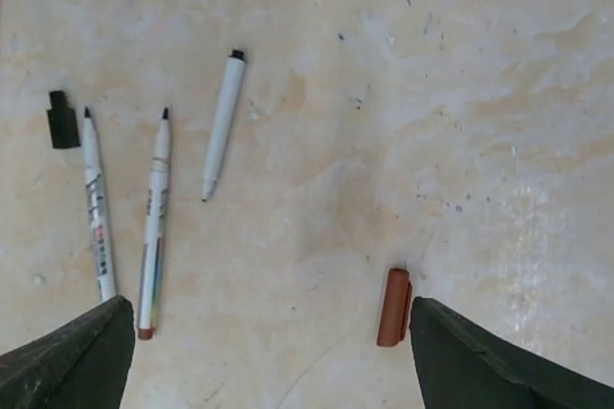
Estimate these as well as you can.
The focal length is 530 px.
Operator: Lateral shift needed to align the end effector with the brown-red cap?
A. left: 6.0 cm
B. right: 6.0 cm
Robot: B
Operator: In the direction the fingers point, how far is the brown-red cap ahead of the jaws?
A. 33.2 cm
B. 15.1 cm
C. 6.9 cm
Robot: C
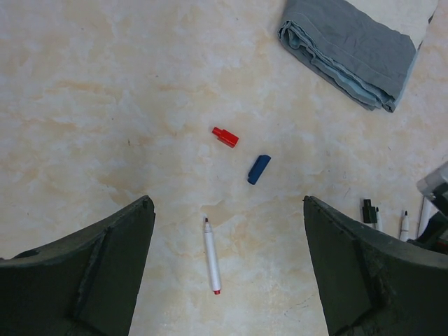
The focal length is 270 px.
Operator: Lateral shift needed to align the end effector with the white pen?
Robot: left: 2.0 cm
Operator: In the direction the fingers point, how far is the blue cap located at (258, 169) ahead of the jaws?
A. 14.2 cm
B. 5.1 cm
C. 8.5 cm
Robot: A
